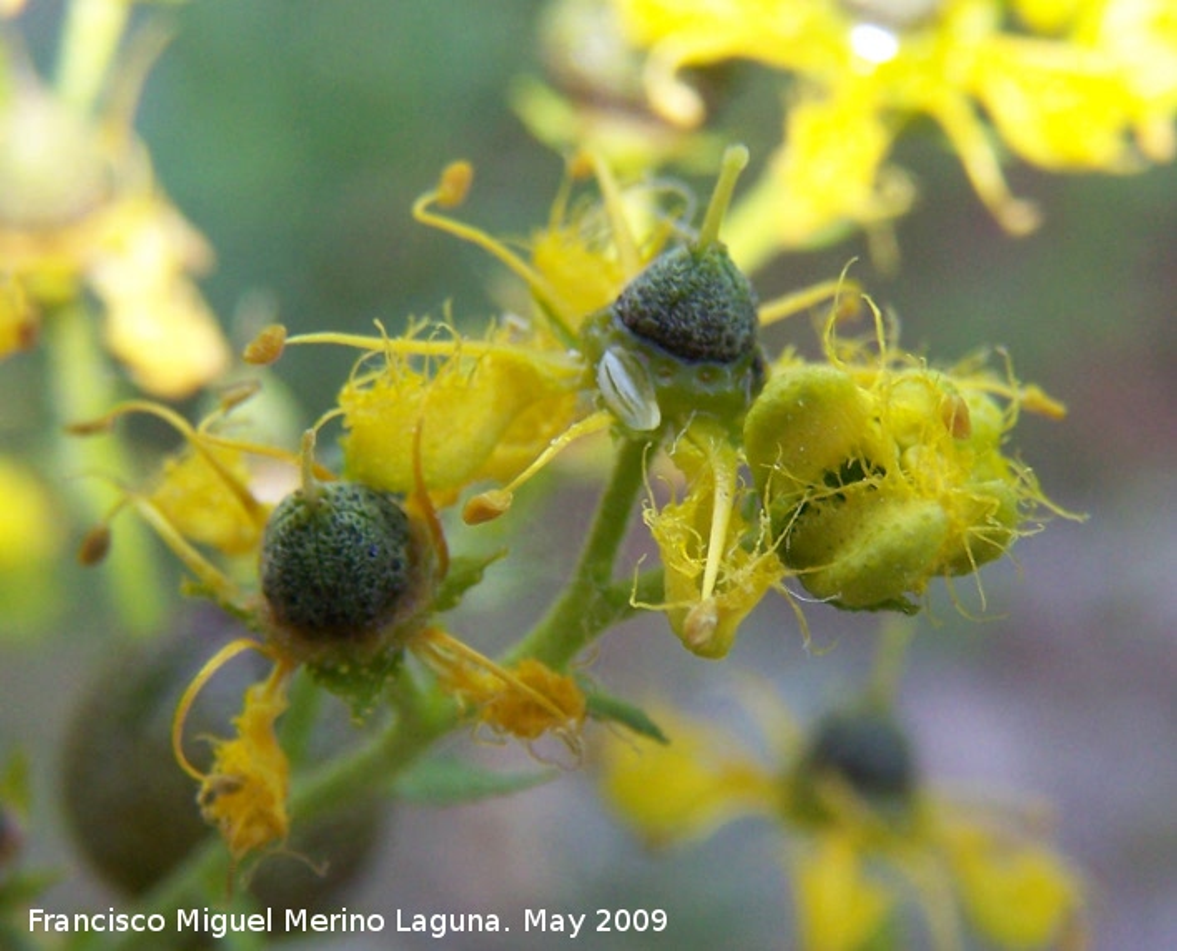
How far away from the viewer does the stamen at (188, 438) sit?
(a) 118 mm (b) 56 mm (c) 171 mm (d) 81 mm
b
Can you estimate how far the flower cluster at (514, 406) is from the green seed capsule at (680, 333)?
5 mm
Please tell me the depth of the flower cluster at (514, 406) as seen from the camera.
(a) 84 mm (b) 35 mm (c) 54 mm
c
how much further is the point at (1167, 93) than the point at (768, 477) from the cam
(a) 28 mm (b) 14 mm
a
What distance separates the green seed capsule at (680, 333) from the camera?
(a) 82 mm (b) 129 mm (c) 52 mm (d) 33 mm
c
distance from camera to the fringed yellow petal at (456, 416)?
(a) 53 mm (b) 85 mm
a
